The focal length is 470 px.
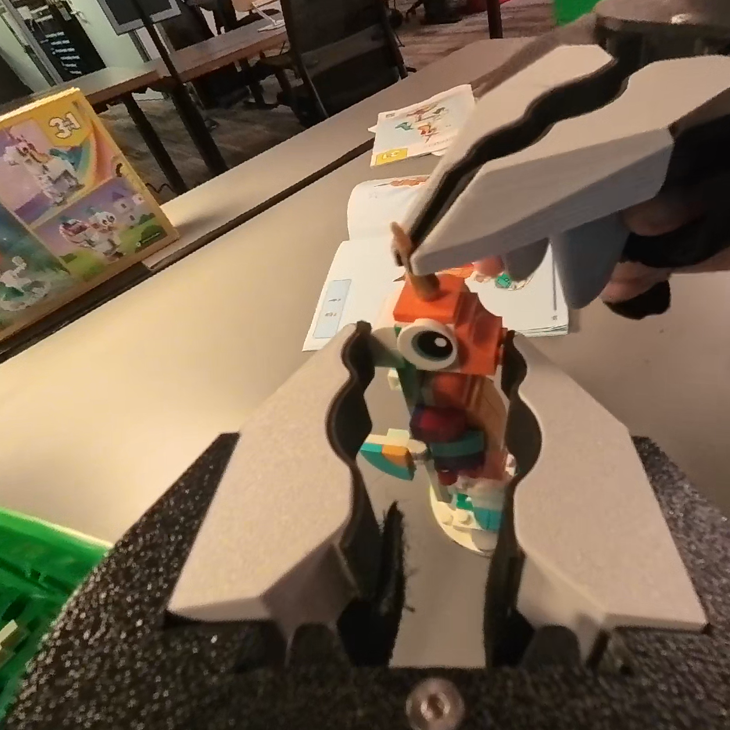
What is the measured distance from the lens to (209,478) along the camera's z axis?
0.285ft

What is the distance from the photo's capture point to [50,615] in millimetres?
233

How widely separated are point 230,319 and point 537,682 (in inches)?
14.25

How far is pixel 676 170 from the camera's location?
4.13 inches

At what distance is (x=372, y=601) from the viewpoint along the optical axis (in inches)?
7.18

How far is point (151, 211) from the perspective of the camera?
0.511 meters

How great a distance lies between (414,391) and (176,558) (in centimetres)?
8.1

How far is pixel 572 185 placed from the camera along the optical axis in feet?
0.335

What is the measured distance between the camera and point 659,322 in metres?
0.242

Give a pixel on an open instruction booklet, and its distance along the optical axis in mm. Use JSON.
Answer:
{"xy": [355, 284], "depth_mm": 348}

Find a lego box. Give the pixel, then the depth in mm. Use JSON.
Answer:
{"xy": [6, 211], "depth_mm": 443}

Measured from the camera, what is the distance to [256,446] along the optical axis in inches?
3.67

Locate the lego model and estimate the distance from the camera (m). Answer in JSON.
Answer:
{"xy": [452, 368], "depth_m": 0.124}

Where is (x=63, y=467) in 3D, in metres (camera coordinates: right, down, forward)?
(-0.179, 0.064, 0.315)

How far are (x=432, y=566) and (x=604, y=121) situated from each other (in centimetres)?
16.7

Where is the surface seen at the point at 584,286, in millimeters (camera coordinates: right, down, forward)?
(69, -24, 138)
